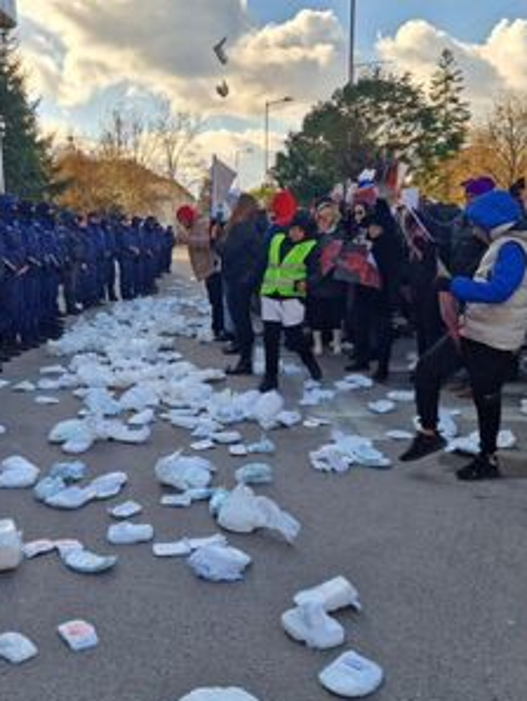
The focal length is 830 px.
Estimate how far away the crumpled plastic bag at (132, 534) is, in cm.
463.3
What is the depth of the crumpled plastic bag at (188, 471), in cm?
558.8
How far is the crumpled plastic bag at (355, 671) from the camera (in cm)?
315.5
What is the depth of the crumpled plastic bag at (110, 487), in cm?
548.0
